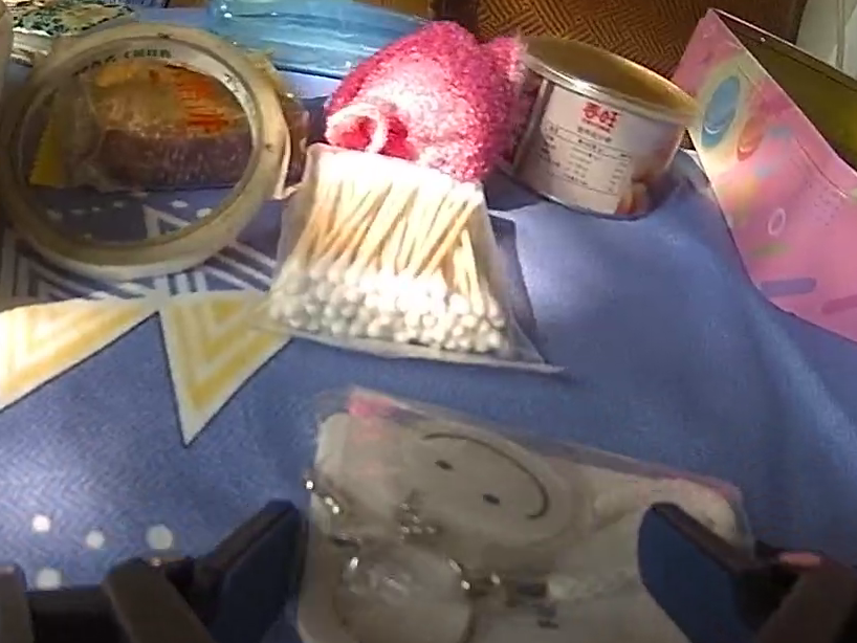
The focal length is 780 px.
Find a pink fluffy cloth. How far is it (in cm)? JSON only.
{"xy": [429, 105], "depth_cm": 25.8}
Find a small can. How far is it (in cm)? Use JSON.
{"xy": [597, 131], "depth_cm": 31.5}
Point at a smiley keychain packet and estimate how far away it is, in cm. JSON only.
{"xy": [508, 540], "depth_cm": 16.0}
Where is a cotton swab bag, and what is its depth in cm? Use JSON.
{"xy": [399, 267], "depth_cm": 22.0}
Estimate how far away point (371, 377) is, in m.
0.209
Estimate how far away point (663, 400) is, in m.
0.244
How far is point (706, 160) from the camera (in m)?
0.442
